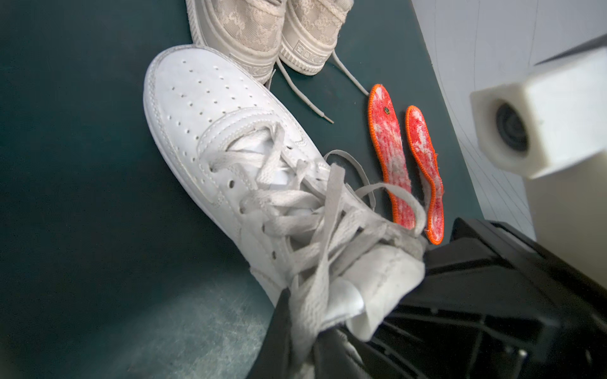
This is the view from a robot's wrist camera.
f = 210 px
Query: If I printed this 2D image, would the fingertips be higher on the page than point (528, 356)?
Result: yes
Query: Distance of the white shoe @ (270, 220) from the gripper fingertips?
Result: 4.0 cm
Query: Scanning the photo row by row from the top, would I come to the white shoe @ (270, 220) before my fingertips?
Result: yes
